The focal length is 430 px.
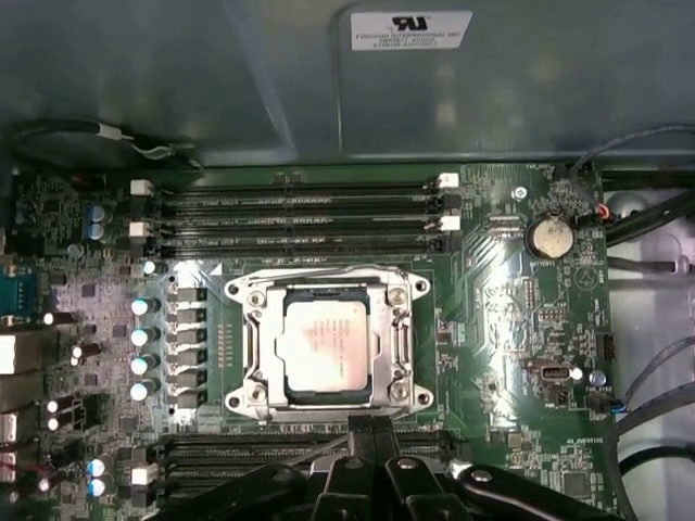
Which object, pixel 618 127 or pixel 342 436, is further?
pixel 342 436

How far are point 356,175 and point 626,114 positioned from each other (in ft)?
0.39

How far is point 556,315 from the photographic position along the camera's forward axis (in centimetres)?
21.7

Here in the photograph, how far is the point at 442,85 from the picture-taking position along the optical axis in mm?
142

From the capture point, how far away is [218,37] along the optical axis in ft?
0.38

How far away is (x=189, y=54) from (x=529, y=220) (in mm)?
173

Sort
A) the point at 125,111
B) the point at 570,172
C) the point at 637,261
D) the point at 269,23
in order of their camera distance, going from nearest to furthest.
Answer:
the point at 269,23 → the point at 125,111 → the point at 570,172 → the point at 637,261

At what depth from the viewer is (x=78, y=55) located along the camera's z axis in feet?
0.41

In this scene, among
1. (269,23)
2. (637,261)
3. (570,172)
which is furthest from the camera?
(637,261)

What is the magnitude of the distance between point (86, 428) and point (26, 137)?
134 millimetres

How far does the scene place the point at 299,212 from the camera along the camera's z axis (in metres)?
0.22

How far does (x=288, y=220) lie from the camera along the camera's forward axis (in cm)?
21.8

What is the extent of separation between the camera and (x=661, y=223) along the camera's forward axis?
0.23 m

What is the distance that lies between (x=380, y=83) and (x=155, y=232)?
5.18 inches

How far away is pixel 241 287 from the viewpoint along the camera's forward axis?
0.709 feet

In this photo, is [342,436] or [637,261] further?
[637,261]

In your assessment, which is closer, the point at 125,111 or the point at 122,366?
the point at 125,111

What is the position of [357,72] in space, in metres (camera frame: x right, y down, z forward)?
(0.004, -0.060, 0.133)

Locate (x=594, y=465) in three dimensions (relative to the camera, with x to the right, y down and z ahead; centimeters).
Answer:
(12.4, 10.0, 21.2)

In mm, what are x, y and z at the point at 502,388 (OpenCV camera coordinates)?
(78, 61, 214)

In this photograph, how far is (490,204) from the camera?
0.22m

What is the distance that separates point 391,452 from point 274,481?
40mm

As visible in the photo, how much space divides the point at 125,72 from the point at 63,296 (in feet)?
0.45
